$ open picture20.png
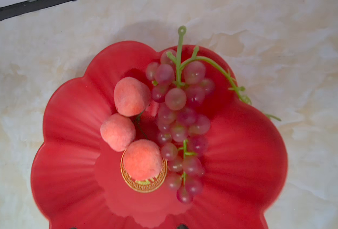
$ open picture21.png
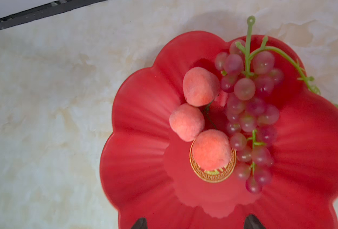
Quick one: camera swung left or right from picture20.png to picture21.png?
Left.
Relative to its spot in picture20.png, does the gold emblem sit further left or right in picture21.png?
Right.
